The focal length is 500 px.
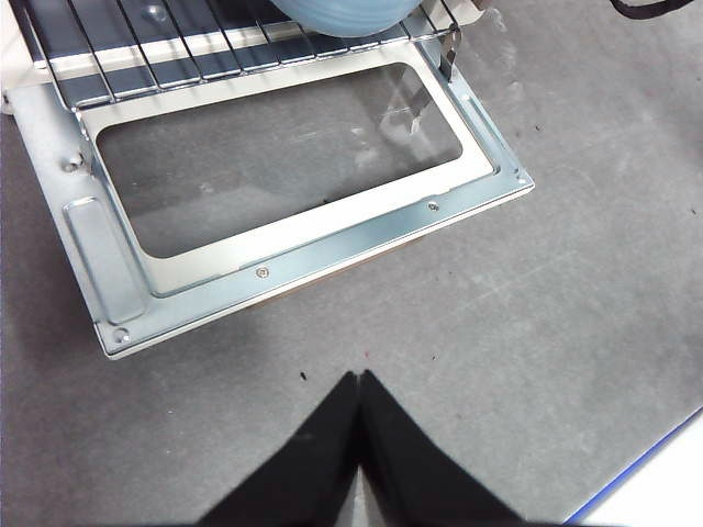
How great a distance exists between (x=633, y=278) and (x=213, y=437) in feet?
1.128

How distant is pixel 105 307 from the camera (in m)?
0.247

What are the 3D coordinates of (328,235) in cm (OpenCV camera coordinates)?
(-1.9, -1.7, 30.2)

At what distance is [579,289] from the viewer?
392mm

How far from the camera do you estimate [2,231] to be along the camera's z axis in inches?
11.45

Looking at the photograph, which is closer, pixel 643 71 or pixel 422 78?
pixel 422 78

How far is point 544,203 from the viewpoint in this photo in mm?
417

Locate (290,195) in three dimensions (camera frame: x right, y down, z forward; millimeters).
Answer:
(-49, -48, 353)

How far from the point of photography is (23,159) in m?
0.311

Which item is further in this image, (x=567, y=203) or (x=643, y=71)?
(x=643, y=71)

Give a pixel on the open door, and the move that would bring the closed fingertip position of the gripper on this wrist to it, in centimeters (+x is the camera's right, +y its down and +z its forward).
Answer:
[297, 176], offset (-4.6, -9.3, 23.7)

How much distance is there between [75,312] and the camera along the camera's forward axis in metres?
0.285

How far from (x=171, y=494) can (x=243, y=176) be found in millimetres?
202

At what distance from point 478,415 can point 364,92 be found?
264 millimetres

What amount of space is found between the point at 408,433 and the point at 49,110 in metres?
0.288

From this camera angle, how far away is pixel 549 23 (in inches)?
20.27

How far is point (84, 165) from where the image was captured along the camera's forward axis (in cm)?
27.5

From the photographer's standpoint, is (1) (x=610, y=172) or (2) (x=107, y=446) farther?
(1) (x=610, y=172)
